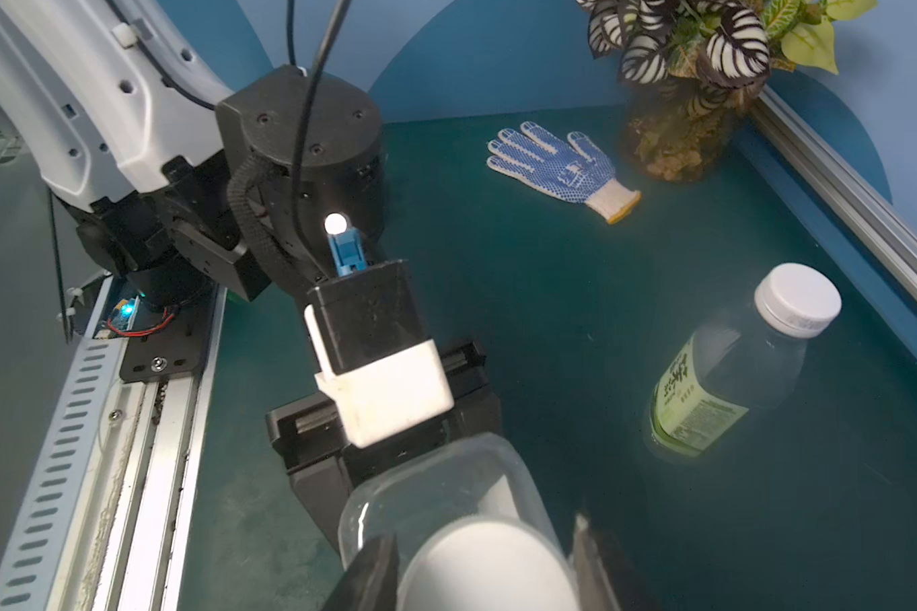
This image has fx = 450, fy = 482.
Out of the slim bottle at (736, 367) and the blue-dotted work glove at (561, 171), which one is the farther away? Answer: The blue-dotted work glove
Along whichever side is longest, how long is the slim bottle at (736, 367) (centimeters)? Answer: 17.4 cm
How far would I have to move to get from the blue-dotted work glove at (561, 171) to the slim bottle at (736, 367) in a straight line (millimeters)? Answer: 408 mm
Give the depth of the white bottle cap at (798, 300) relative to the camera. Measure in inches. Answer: 10.4 in
